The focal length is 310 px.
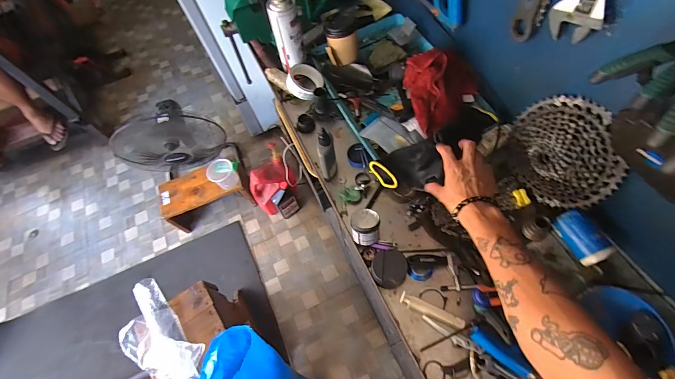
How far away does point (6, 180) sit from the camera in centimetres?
193.7

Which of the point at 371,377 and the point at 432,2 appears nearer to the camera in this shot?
the point at 432,2

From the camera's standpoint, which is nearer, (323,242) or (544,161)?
(544,161)

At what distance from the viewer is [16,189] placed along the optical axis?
1.928m

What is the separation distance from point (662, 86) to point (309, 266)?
1.399 m

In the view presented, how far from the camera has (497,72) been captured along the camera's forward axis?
0.651 metres

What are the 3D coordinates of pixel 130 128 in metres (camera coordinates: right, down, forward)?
(-0.977, -0.286, 1.472)

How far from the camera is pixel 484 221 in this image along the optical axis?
0.454 metres

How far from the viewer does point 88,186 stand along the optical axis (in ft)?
6.267

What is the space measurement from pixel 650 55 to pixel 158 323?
1.271 m

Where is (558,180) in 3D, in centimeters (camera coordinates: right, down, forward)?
(38.3, -1.6, 54.0)

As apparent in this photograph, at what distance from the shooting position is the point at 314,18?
2.870 feet

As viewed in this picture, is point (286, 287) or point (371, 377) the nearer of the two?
point (371, 377)

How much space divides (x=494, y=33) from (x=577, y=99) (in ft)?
0.700

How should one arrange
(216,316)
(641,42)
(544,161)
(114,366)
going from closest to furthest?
(641,42), (544,161), (216,316), (114,366)

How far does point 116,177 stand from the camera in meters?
1.908

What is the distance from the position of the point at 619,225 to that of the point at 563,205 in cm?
9.1

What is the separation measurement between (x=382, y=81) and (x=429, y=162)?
0.292 metres

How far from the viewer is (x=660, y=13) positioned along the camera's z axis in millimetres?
368

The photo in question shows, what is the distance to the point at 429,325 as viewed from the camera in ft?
1.736

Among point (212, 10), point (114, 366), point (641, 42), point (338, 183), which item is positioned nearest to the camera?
point (641, 42)

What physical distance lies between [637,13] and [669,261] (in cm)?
38.4

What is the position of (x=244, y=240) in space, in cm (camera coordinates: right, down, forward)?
(-48.6, 26.4, 163.0)
